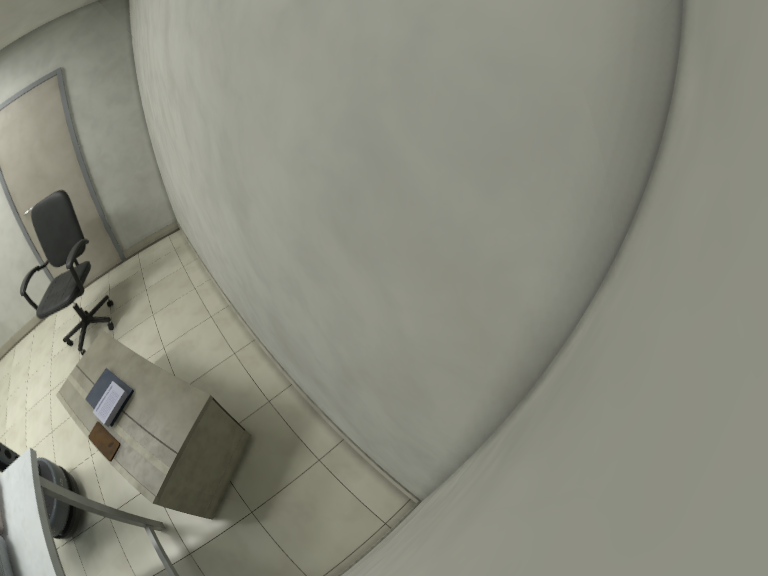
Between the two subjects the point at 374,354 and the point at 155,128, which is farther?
the point at 155,128

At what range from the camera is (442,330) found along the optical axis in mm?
301

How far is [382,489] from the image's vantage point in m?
1.00

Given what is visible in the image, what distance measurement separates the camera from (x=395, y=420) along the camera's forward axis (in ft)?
1.84

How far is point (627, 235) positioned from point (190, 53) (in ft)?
2.72

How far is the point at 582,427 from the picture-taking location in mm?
52

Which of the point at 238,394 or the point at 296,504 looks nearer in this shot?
the point at 296,504

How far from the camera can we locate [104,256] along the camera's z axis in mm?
1995

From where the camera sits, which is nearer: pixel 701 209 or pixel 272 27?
pixel 701 209

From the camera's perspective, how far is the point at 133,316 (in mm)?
1650

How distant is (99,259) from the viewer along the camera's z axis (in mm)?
1958

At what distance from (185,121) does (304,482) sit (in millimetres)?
1394

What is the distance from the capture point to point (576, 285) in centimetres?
16.9

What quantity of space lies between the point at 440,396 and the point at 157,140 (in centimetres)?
229.8

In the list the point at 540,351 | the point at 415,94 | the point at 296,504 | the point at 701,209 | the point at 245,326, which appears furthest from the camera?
the point at 245,326

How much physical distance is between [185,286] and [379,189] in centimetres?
222.6

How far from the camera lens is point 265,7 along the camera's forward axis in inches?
8.43

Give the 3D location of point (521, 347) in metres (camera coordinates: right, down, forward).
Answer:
(0.119, 0.051, 0.232)

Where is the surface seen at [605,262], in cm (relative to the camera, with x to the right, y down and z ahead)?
(13.7, -1.6, 14.6)

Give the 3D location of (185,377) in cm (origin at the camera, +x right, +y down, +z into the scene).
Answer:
(-111.3, 50.2, 133.8)

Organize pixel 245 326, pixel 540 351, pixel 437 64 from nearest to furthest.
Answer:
1. pixel 437 64
2. pixel 540 351
3. pixel 245 326

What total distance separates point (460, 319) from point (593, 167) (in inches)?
7.15

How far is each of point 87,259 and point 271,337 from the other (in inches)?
103.68
